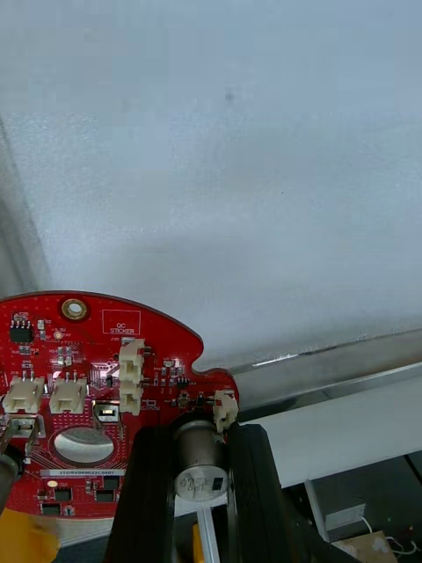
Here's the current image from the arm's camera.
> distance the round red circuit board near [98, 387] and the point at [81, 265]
8.4 cm
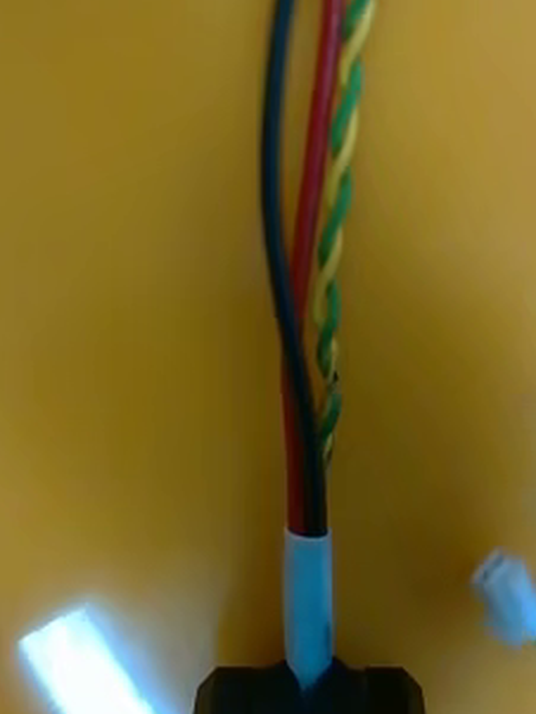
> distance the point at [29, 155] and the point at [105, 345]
1.9 cm
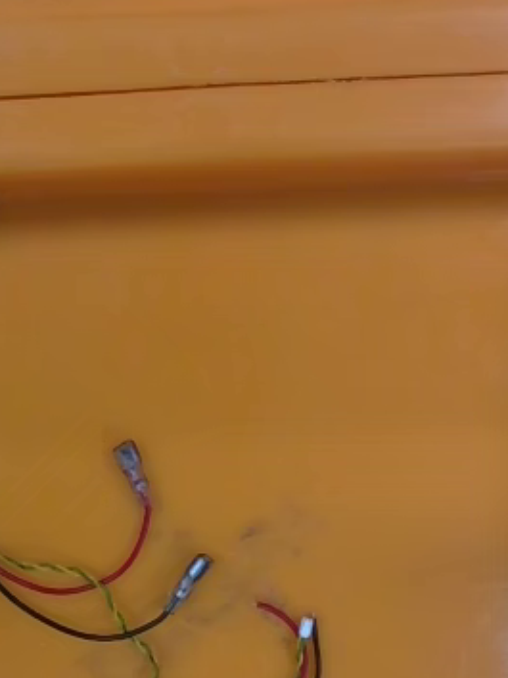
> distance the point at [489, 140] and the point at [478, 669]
18.5 cm
